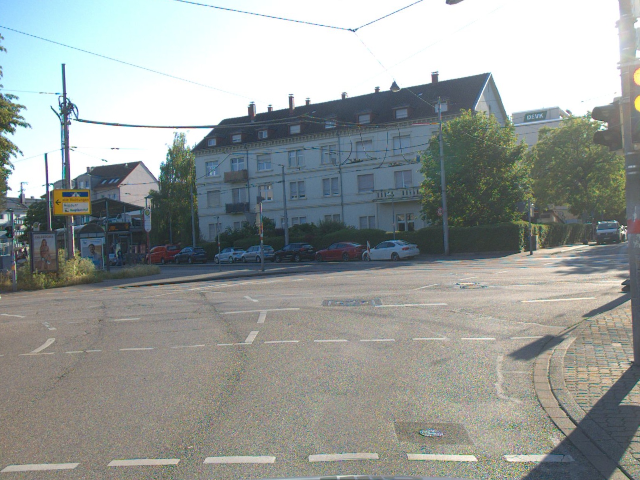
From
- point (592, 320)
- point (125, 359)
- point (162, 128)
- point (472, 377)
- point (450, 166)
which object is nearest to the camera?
point (472, 377)

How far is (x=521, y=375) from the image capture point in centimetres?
692

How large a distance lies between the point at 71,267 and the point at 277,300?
20490 millimetres

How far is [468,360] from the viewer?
773 centimetres

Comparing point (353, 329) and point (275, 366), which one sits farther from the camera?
point (353, 329)

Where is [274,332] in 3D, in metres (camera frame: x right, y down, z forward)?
(-0.71, 1.38, 10.14)

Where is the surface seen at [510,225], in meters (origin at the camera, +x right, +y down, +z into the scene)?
(12.80, -0.92, 43.02)

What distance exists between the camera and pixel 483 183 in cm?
4823

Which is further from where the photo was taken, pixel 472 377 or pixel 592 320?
pixel 592 320

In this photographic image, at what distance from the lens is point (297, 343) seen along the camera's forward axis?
9.10 meters

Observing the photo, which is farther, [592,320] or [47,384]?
[592,320]

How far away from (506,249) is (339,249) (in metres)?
12.7

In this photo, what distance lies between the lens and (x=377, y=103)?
74539 mm

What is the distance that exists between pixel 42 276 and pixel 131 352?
24.3 meters

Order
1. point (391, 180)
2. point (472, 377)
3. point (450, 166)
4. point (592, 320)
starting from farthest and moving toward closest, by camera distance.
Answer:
point (391, 180)
point (450, 166)
point (592, 320)
point (472, 377)

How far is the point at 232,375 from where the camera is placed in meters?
7.31

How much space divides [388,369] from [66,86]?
30370 millimetres

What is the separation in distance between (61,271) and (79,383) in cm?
2834

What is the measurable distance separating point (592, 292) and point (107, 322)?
33.9 feet

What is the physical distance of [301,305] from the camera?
44.5ft

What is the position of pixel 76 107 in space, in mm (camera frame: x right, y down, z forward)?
(-12220, -6338, 32710)

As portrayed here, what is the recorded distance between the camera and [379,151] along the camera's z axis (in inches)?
2728

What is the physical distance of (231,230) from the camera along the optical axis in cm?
6924
